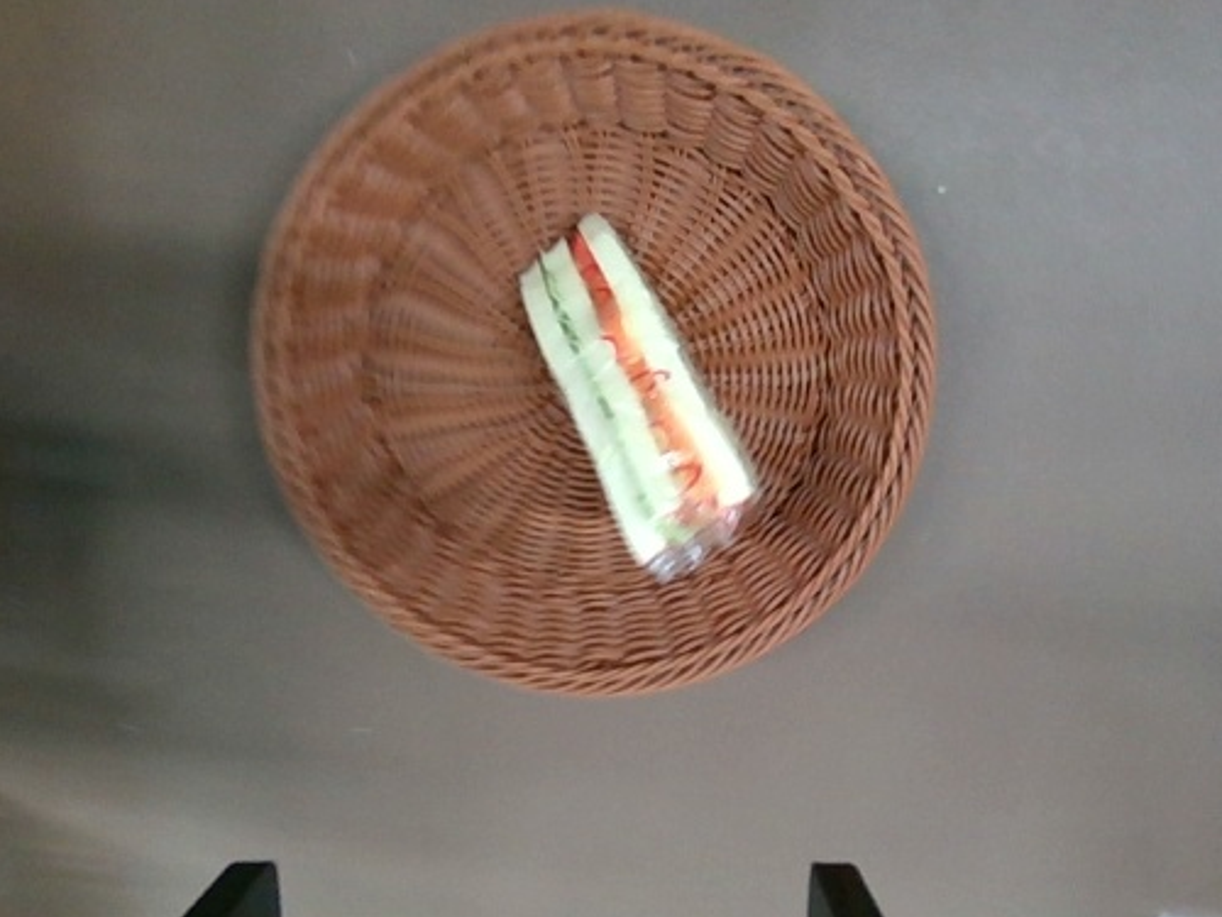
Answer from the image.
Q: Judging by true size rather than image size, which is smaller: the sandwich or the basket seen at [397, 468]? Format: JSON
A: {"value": "sandwich"}
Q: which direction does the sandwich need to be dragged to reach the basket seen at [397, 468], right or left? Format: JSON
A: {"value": "left"}
